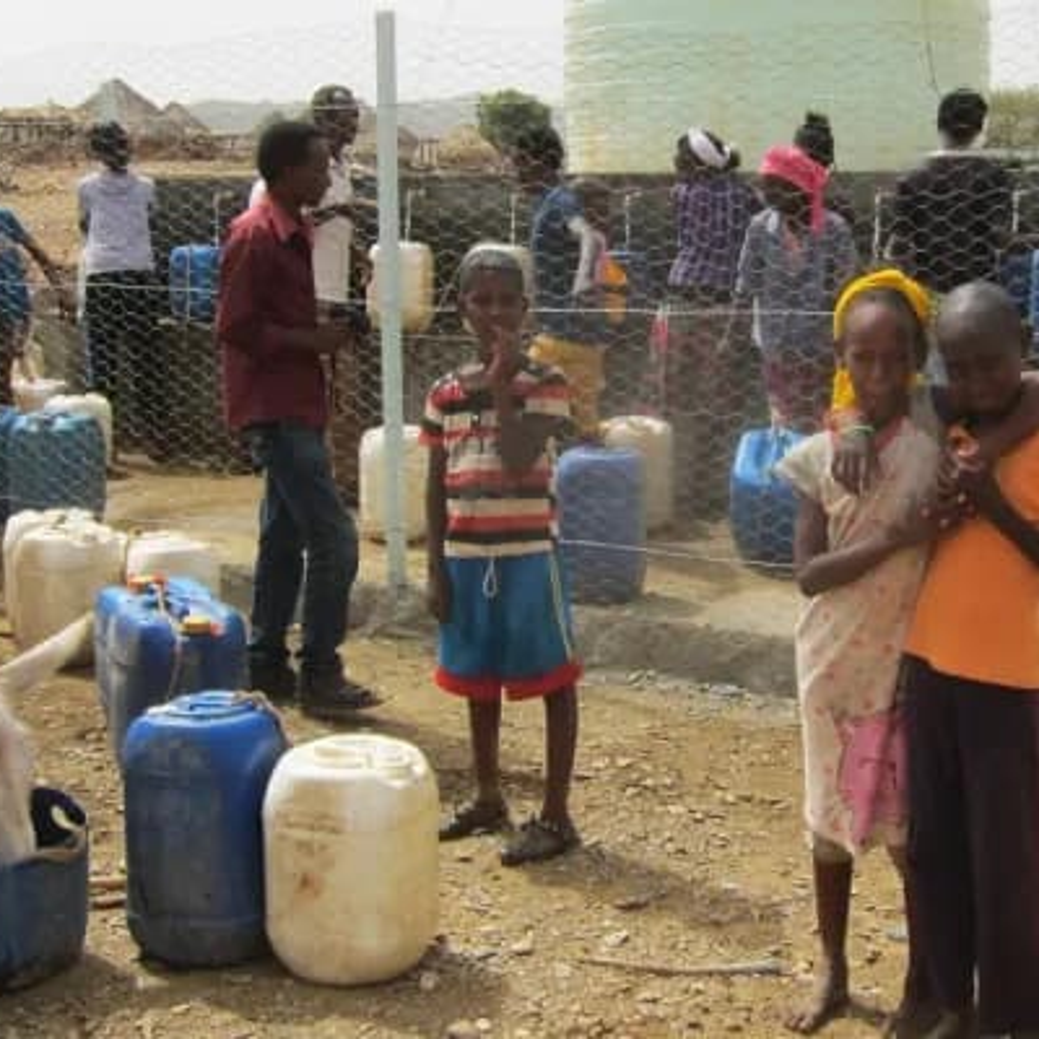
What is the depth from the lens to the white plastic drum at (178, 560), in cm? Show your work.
Edges: (125, 553), (220, 563)
Physical span across the view ≈ 31.9 cm
Span in the image = √((220 - 125)² + (563 - 553)²) = 96 px
Focal length ≈ 1830 px
Distance from the camera = focal length · physical span / span in the image = 1830 · 31.9 / 96 = 608.1 cm
